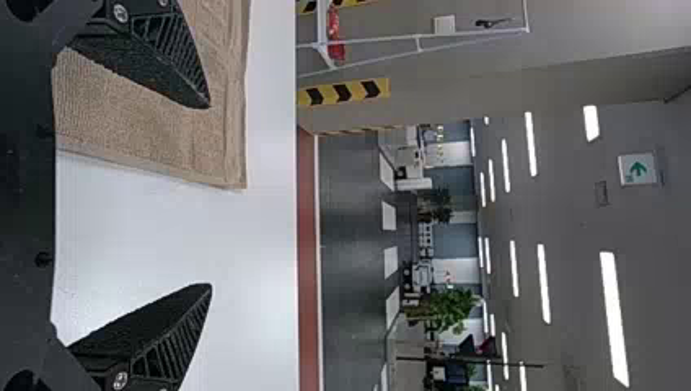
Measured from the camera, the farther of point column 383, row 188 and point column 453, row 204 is point column 453, row 204.
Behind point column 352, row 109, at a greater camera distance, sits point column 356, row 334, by 1.77m.
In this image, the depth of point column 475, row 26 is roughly 2.11m.
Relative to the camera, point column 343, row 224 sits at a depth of 4.05m.
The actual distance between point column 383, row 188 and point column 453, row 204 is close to 3.73m.
